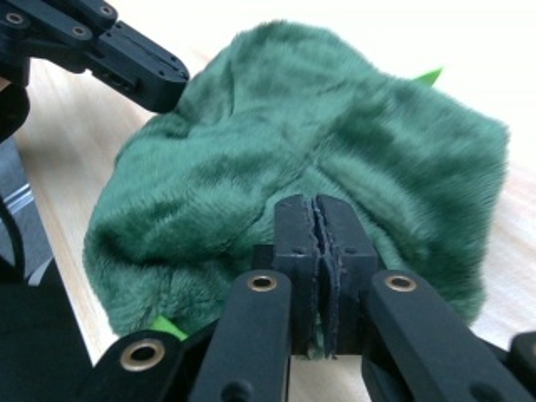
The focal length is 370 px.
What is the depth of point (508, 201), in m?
0.160
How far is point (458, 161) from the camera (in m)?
0.115
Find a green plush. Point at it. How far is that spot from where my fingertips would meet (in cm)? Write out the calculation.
Where the fingertips would meet: pixel (307, 221), depth ≈ 11.2 cm
Green plush: pixel (290, 123), depth ≈ 14.6 cm
Forward = object depth − fingertip depth = 14.6 − 11.2 = 3.4 cm
Right of the fingertips ≈ -0.4 cm
Down from the fingertips ≈ -3.8 cm
Total distance = √(forward² + right² + down²) = √(3.4² + (-0.4)² + (-3.8)²) = 5.1 cm
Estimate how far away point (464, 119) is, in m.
0.111
